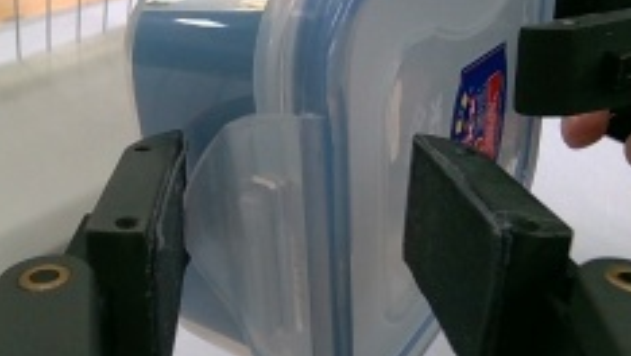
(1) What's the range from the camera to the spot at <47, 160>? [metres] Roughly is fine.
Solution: 0.30 metres
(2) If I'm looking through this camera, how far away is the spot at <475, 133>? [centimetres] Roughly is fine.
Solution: 16 centimetres
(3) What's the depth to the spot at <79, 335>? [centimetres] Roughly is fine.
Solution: 6 centimetres
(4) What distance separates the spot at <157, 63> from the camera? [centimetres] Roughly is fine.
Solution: 12 centimetres
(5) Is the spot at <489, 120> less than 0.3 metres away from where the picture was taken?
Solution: Yes
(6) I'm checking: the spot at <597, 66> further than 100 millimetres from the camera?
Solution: Yes
